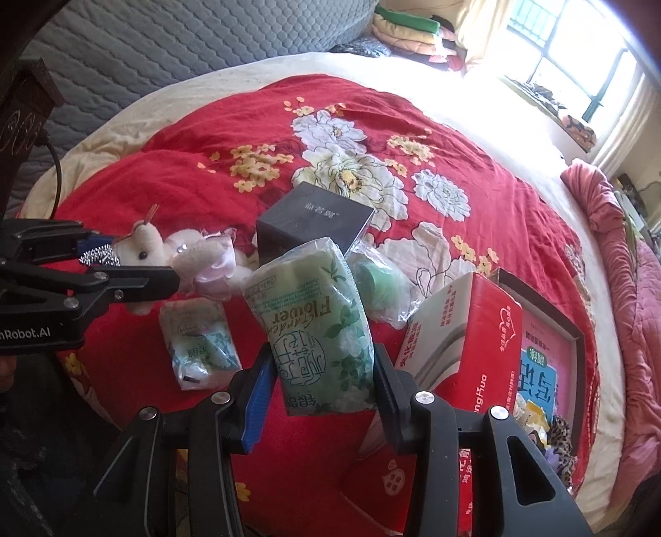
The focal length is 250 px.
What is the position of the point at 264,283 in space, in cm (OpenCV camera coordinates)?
(-2.7, 0.0, 11.0)

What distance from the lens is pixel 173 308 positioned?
0.574 feet

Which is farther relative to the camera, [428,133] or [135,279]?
[428,133]

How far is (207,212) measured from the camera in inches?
9.81

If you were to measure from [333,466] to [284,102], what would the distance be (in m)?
0.55

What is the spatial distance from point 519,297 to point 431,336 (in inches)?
7.83

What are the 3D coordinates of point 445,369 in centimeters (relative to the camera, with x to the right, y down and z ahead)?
(7.0, 5.1, 13.2)

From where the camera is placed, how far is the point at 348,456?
166 millimetres

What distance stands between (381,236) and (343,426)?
197 millimetres

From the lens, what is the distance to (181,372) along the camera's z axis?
0.505 feet

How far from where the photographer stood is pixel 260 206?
27.5 centimetres

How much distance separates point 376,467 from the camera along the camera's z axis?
0.413 ft

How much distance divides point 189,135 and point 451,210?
41.5cm

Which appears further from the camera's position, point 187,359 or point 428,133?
point 428,133

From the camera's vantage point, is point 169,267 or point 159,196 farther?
point 159,196

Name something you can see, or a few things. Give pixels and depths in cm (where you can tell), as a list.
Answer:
- smaller tissue pack (198,343): 17.1 cm
- green-and-white tissue pack (318,322): 10.4 cm
- red-and-white carton (463,339): 13.7 cm
- rabbit (165,252): 12.9 cm
- open box (543,348)
- dark glossy box (314,223): 19.2 cm

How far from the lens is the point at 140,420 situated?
0.186ft

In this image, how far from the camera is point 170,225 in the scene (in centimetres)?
23.4
